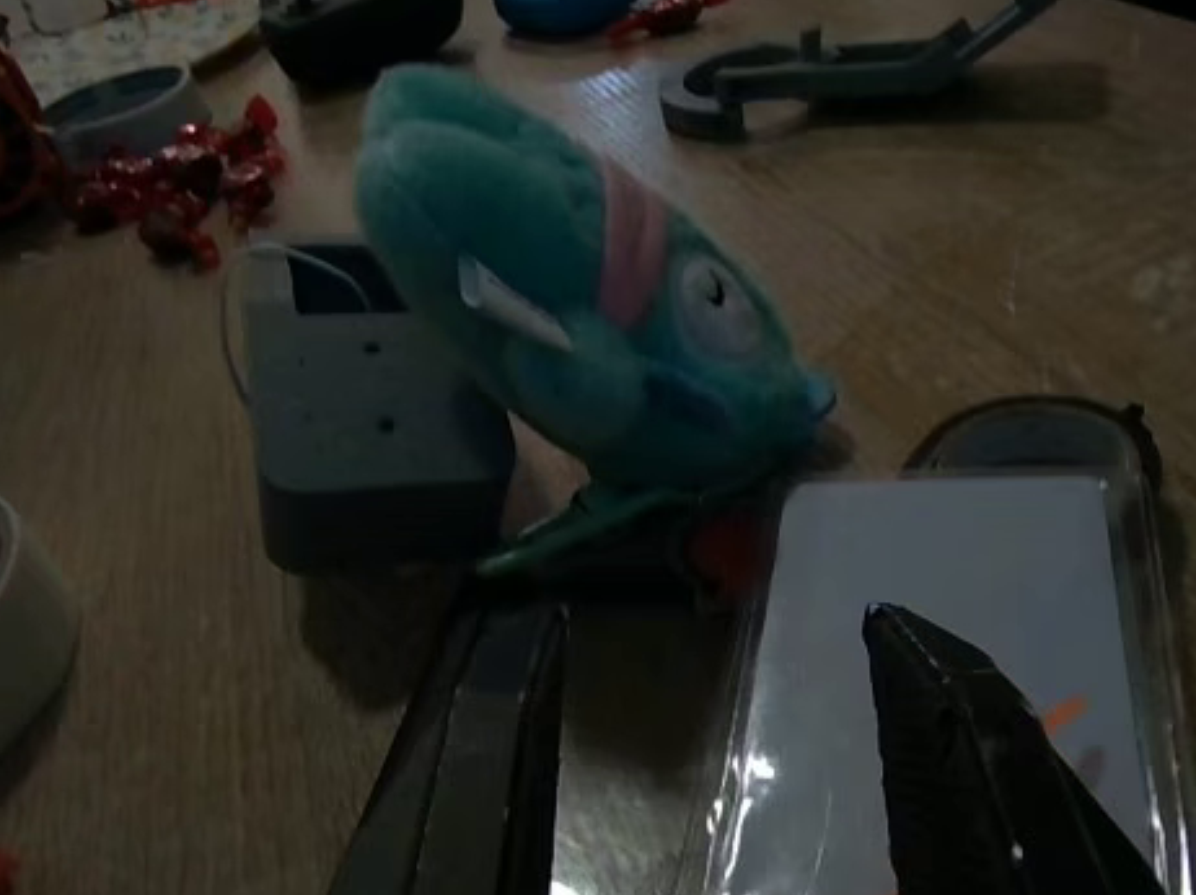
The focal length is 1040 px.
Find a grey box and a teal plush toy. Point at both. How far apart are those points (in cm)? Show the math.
Grey box: at (355, 417), depth ≈ 20.8 cm
Teal plush toy: at (588, 285), depth ≈ 18.4 cm
Gap in the image plane ≈ 5.3 cm
Depth gap = 20.8 - 18.4 = 2.4 cm
Total distance = √(gap in the image plane² + depth gap²) = √(5.3² + 2.4²) = 5.8 cm
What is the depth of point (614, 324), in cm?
18.6
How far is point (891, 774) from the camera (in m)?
0.10
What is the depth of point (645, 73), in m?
0.45
